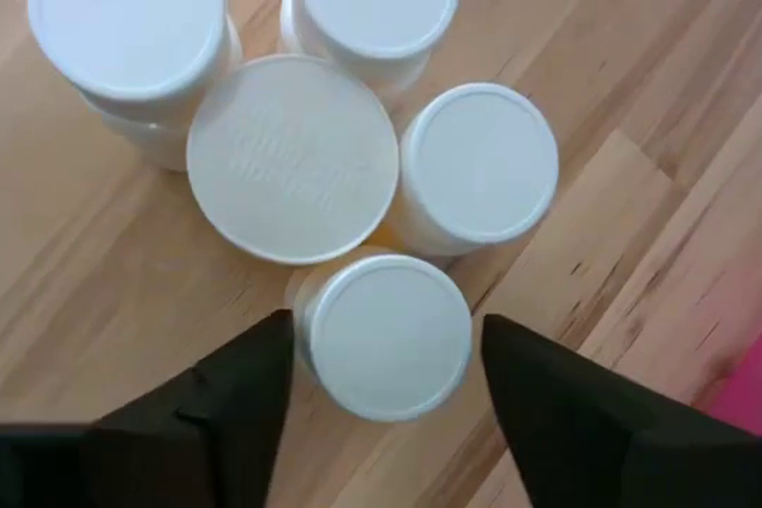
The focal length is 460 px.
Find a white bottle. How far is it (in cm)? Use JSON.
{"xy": [480, 167], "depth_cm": 9.9}
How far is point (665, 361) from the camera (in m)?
0.190
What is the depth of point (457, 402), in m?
0.173
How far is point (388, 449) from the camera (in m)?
0.169
